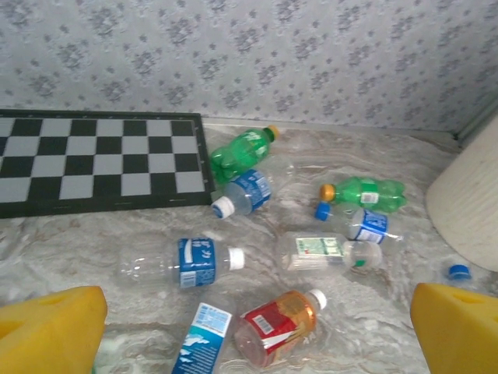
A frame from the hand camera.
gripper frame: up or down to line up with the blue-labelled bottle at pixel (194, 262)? down
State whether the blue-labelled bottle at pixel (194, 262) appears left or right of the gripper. left
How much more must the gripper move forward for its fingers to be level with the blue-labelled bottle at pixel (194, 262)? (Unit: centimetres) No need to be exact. 24
